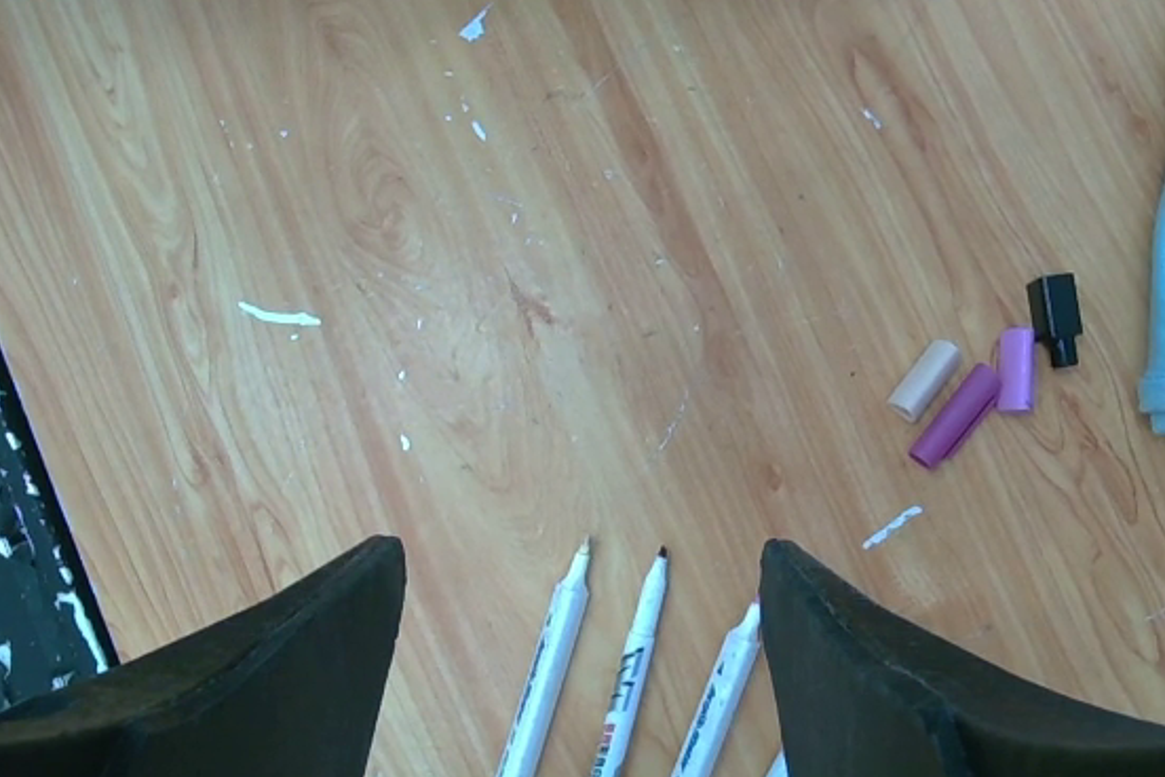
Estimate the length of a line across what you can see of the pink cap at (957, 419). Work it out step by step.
Real span ≈ 4.2 cm
Endpoints: (923, 464), (994, 372)
Apparent span = sqrt((994 - 923)^2 + (464 - 372)^2) = 116 px
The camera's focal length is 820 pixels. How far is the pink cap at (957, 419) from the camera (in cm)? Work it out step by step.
Distance = focal length * real span / apparent span = 820 * 4.2 / 116 = 29.7 cm
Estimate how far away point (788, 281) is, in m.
0.313
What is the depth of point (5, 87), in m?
0.332
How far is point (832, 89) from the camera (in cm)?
31.5
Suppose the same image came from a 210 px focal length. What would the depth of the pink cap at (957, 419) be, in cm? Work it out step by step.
Distance = focal length * real span / apparent span = 210 * 4.2 / 116 = 7.6 cm
